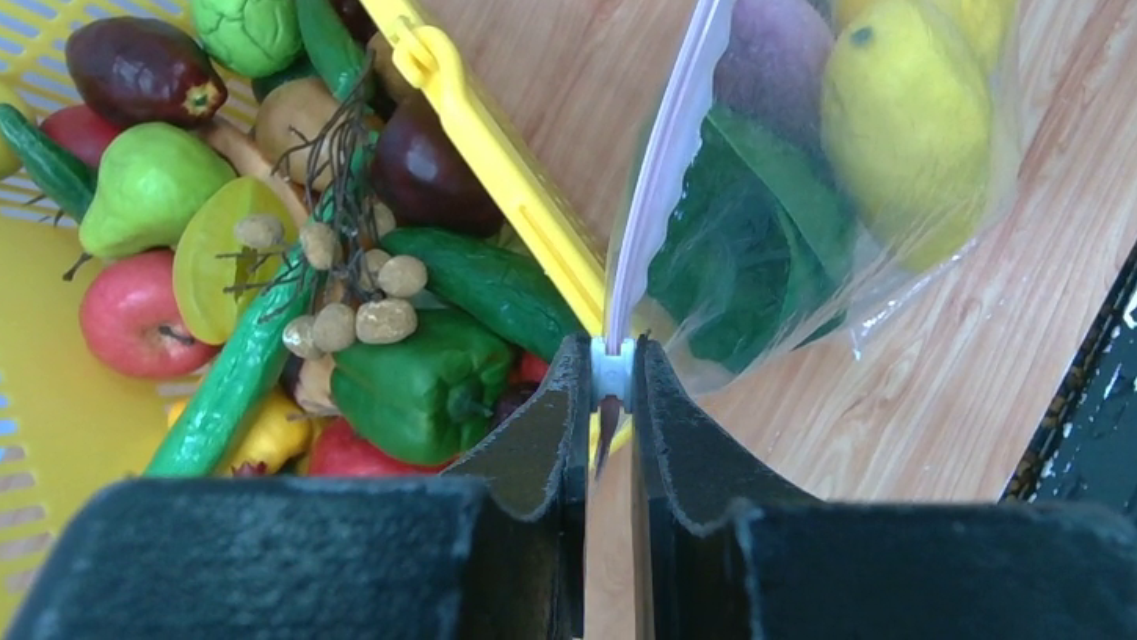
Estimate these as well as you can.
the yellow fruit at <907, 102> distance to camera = 21.9 centimeters
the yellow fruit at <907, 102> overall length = 9.5 centimeters
